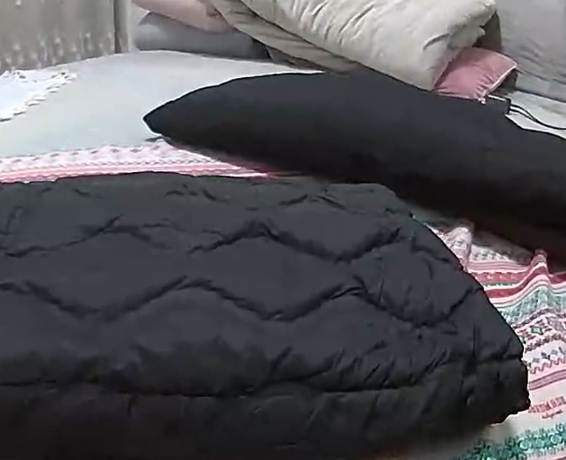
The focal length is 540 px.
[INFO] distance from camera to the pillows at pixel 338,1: 147.0 cm
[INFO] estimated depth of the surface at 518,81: 159.3 cm
